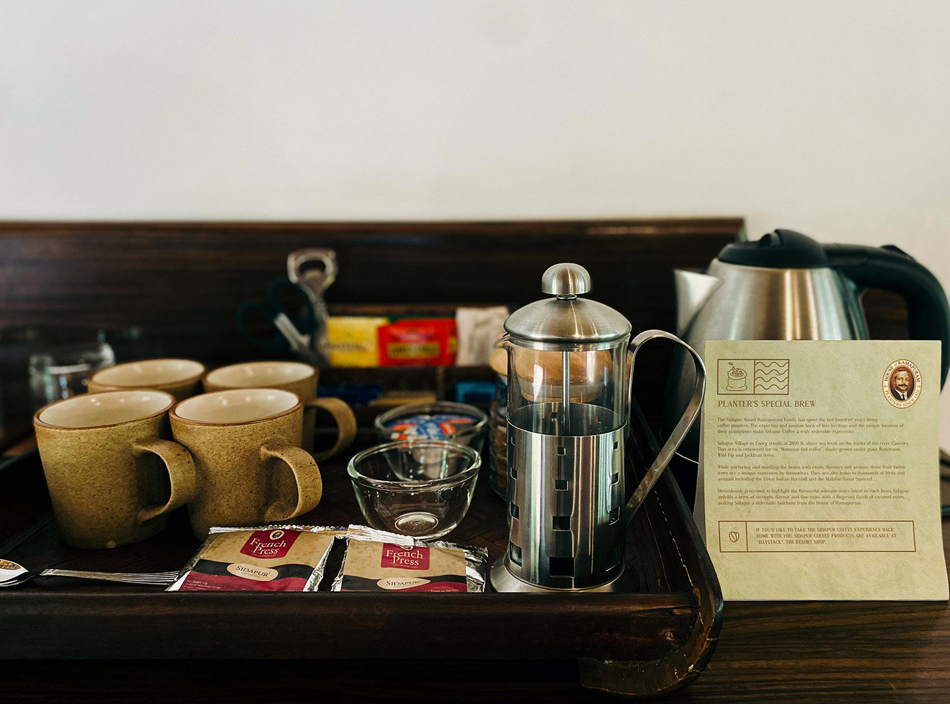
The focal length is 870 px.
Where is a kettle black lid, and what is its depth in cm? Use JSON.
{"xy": [777, 252], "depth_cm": 68.0}
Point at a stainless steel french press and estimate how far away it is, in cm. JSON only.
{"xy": [571, 438], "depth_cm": 54.4}
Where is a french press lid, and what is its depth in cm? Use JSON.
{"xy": [566, 314], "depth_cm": 53.6}
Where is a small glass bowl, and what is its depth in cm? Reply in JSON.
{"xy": [415, 485], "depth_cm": 63.3}
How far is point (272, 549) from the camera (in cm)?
59.5
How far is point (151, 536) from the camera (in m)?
0.642
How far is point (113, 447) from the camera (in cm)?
60.9
